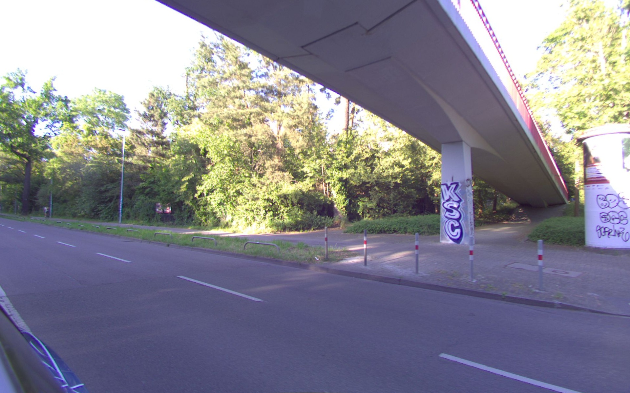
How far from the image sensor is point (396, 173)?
68.4ft

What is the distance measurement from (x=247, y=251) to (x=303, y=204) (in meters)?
8.74

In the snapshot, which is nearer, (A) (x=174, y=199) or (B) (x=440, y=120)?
(B) (x=440, y=120)

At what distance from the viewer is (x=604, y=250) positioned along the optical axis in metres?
10.5

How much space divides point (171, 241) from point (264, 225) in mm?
5514

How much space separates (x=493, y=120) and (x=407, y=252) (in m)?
5.68

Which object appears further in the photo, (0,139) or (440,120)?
(0,139)

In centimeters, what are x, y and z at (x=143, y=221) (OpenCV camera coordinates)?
(-1478, 229, 2901)

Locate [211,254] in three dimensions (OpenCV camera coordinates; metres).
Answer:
(-3.70, 2.15, 12.26)

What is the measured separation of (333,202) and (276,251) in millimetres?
10385

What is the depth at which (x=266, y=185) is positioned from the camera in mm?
19622

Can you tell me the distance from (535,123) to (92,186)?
131 feet

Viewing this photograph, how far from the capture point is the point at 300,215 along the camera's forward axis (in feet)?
64.5

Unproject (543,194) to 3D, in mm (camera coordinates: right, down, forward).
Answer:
(18878, -74, 26497)

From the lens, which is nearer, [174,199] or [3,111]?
[174,199]

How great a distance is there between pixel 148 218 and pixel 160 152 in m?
6.14

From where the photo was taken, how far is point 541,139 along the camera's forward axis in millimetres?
18152

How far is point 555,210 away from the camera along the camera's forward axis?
30.6m

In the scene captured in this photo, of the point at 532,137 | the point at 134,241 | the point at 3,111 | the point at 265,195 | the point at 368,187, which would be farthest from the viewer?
the point at 3,111

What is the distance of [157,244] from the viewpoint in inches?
614

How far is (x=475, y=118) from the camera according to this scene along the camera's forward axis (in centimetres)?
1156

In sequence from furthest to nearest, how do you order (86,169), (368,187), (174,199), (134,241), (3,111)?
(3,111) > (86,169) > (174,199) > (368,187) > (134,241)

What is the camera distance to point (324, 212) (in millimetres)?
22152
